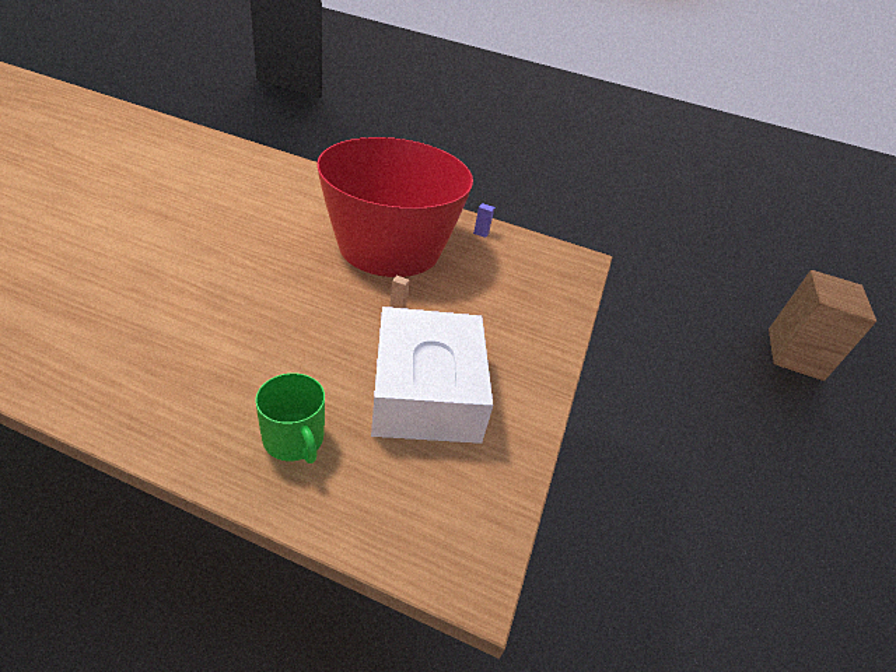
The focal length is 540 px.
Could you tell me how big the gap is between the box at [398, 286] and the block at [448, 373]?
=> 0.079 m
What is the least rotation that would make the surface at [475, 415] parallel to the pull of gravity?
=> 0°
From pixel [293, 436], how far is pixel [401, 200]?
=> 0.574 m
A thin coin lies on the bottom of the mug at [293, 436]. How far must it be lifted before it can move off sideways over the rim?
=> 0.068 m
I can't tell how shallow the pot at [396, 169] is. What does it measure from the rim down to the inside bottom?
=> 0.145 m
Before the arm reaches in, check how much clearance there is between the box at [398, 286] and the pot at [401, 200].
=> 0.052 m
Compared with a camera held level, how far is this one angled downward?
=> 41°
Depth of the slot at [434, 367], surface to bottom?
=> 0.008 m
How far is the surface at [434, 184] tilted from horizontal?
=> 77°
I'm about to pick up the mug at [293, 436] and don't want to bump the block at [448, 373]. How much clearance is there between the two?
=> 0.055 m
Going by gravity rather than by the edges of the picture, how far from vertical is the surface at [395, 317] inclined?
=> 90°
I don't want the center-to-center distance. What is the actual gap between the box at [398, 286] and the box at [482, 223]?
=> 0.276 m
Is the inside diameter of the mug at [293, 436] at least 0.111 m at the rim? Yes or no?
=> no
